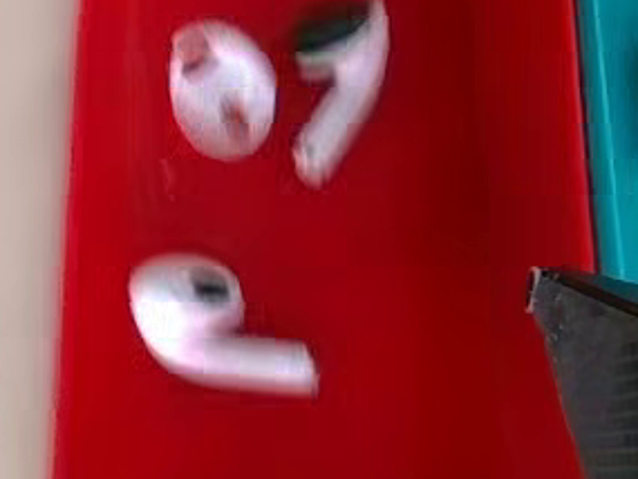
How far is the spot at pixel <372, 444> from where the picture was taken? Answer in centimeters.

Approx. 27.0 cm

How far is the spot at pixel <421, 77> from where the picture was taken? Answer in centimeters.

Approx. 29.9 cm

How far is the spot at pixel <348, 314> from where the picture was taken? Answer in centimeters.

Approx. 27.7 cm

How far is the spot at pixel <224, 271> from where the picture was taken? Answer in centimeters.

Approx. 26.6 cm

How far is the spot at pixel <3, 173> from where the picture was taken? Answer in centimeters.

Approx. 26.5 cm

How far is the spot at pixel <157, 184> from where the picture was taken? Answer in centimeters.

Approx. 27.2 cm

